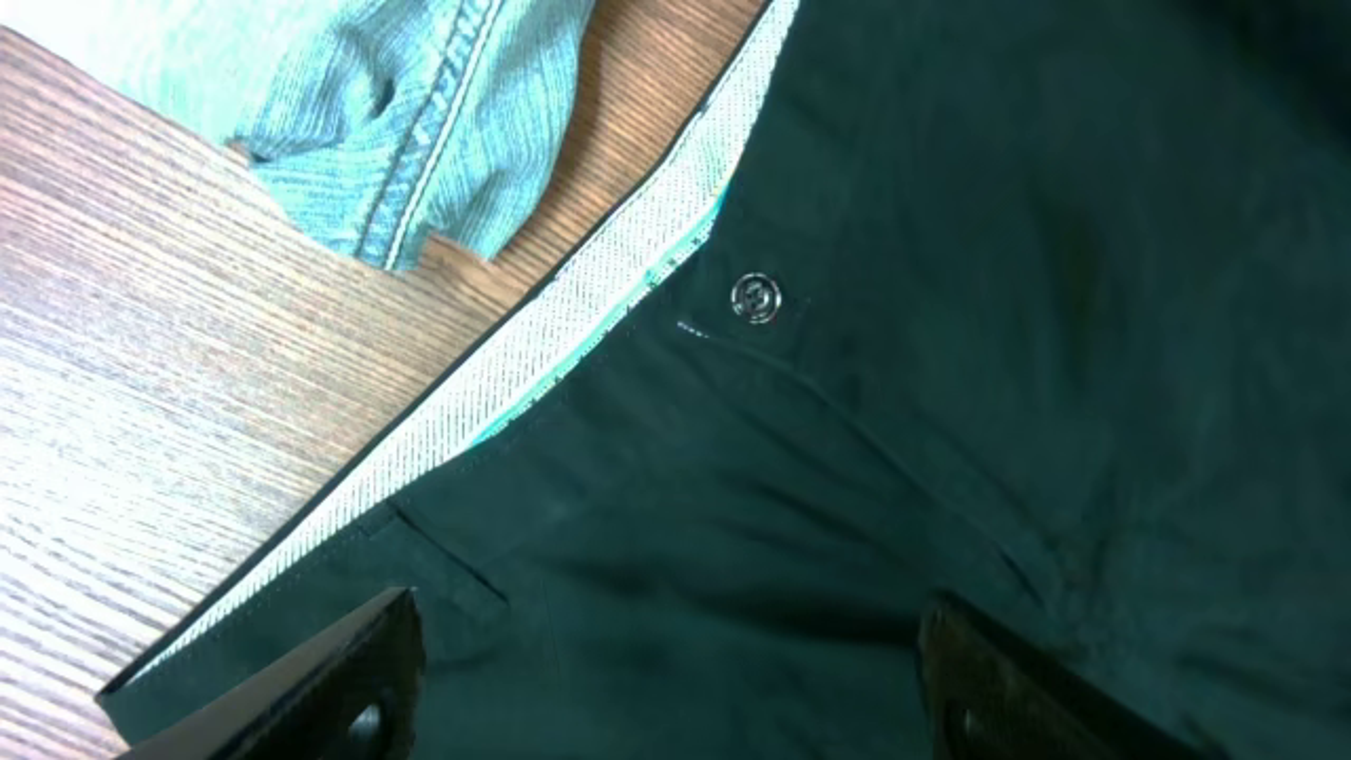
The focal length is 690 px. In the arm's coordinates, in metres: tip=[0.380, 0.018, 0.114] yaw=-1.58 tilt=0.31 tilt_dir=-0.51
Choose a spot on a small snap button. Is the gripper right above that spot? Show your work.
Small snap button: at (756, 296)
Spot straight below the gripper: (615, 420)
Error right in the image ≈ 0.043 m
Error up in the image ≈ 0.037 m
Image right, in the arm's axes = (cos(yaw), sin(yaw)) = (cos(-1.58), sin(-1.58)) = (-0.009, -1.000)
Image up, in the arm's axes = (-sin(yaw), cos(yaw)) = (1.000, -0.009)
Move = error right × image right + error up × image up = 0.043 × (-0.009, -1.000) + 0.037 × (1.000, -0.009) = (0.037, -0.043) m
Goal = tip + move = (0.380, 0.018) + (0.037, -0.043) = (0.417, -0.025) m
Length of the move = √(0.037² + (-0.043)²) = 0.057 m
Lined up (within 0.02 m)? 0.057 ≥ 0.02, so no
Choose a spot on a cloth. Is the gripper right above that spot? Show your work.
Cloth: at (391, 102)
Spot straight below the gripper: (615, 420)
Error right in the image ≈ -0.054 m
Error up in the image ≈ 0.085 m
Image right, in the arm's axes = (cos(yaw), sin(yaw)) = (cos(-1.58), sin(-1.58)) = (-0.009, -1.000)
Image up, in the arm's axes = (-sin(yaw), cos(yaw)) = (1.000, -0.009)
Move = error right × image right + error up × image up = -0.054 × (-0.009, -1.000) + 0.085 × (1.000, -0.009) = (0.085, 0.053) m
Goal = tip + move = (0.380, 0.018) + (0.085, 0.053) = (0.465, 0.071) m
Length of the move = √(0.085² + 0.053²) = 0.100 m
Lined up (within 0.02 m)? 0.100 ≥ 0.02, so no
